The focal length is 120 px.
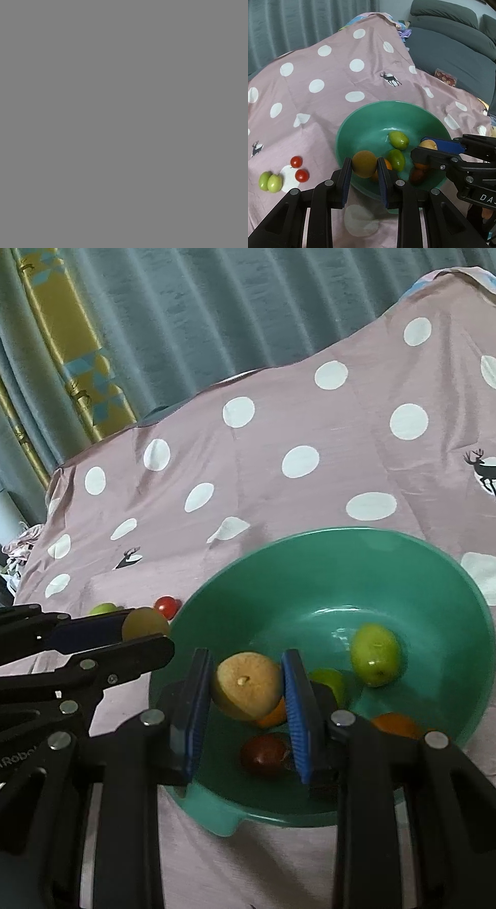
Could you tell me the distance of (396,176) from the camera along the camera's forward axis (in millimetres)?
87

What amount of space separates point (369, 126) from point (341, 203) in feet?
0.69

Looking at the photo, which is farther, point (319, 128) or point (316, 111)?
point (316, 111)

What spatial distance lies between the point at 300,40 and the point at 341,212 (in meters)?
1.07

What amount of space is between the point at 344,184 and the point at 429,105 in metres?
0.40

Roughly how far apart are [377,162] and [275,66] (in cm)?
58.9

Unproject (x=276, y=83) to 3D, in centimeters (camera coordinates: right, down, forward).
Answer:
(-41.1, -18.5, 36.8)

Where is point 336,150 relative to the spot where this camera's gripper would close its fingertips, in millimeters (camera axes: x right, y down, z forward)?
(-44, -2, 39)

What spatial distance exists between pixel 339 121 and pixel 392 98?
0.20 m

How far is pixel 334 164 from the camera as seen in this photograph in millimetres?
201

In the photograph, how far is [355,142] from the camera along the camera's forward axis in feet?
0.81

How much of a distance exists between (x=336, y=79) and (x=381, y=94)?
20.4 centimetres

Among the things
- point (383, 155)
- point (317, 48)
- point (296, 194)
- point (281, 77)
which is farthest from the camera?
point (317, 48)

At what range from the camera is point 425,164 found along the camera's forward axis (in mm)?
106

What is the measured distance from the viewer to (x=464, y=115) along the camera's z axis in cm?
37.1

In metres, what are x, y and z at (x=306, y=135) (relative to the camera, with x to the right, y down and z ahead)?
(-0.161, 0.026, 0.258)

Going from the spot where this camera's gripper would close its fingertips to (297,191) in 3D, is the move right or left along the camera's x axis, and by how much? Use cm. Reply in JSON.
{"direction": "left", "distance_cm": 4.3}

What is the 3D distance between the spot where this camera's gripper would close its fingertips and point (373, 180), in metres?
0.09

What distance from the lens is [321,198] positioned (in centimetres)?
5.7

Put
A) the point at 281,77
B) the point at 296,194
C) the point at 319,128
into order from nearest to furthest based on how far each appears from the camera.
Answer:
the point at 296,194
the point at 319,128
the point at 281,77

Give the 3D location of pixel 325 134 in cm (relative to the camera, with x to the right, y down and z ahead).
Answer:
(-10.8, 2.3, 25.5)

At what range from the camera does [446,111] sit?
36.6 centimetres

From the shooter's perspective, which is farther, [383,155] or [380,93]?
[380,93]

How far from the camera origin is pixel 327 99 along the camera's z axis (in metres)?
0.40

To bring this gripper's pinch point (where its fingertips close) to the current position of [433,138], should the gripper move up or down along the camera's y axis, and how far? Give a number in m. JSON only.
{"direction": "up", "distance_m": 0.024}

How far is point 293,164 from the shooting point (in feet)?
0.69

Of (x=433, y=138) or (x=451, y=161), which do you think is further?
(x=433, y=138)
